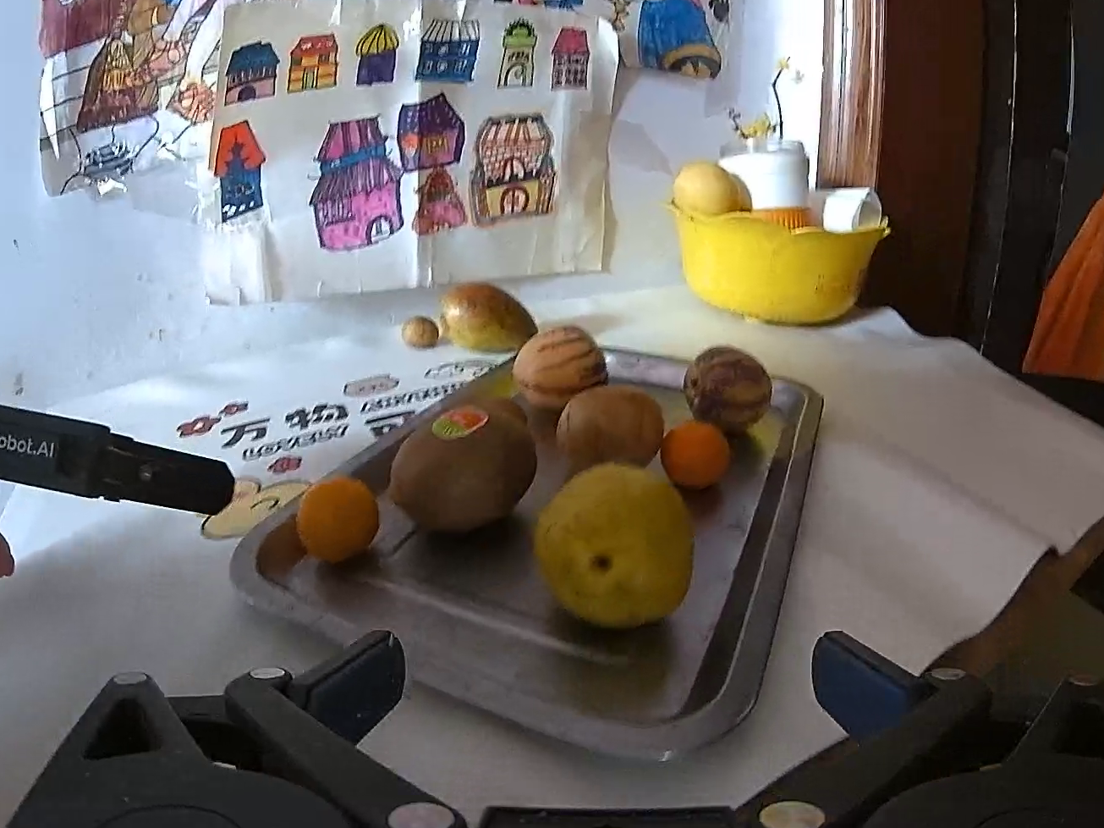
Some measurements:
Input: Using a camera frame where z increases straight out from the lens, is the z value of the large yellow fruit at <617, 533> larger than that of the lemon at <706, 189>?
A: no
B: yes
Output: A: no
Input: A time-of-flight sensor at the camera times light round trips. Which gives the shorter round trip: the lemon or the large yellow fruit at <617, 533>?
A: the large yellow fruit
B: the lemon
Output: A: the large yellow fruit
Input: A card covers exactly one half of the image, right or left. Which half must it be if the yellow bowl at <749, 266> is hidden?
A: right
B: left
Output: A: right
